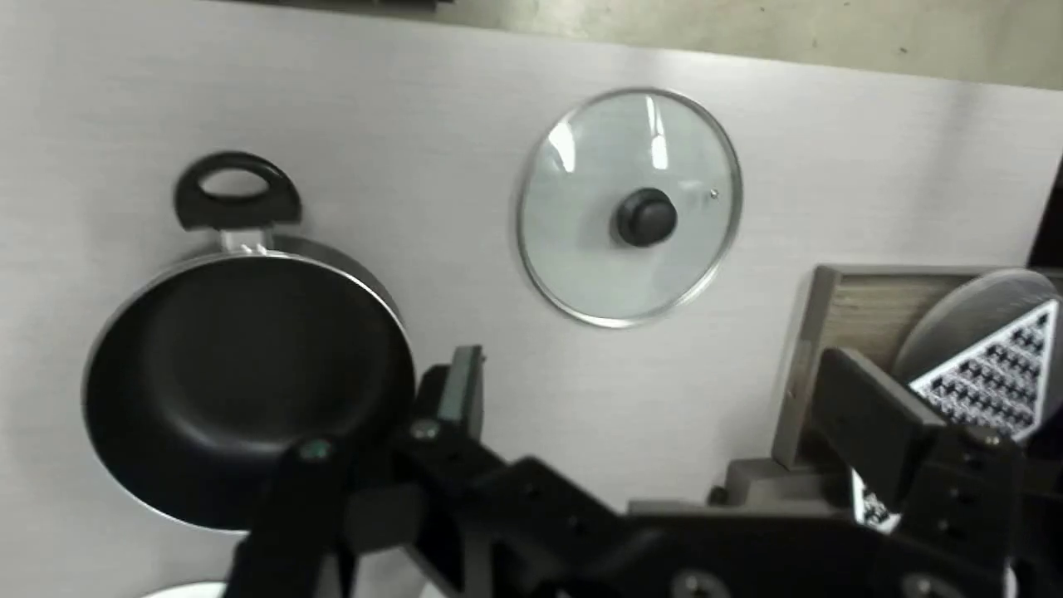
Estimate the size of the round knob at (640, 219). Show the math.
True size ≈ 5.9 cm
Endpoints: (617, 231), (672, 204)
Size in pixels = √((672 − 617)² + (231 − 204)²) = 61 px
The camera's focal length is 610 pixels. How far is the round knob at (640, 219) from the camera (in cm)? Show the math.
Depth = focal length × true size / size in pixels = 610 × 5.9 / 61 = 59.0 cm
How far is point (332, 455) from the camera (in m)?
0.105
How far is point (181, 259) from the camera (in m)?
0.526
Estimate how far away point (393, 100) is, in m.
0.537
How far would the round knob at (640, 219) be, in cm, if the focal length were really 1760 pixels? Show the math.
Depth = focal length × true size / size in pixels = 1760 × 5.9 / 61 = 170.2 cm
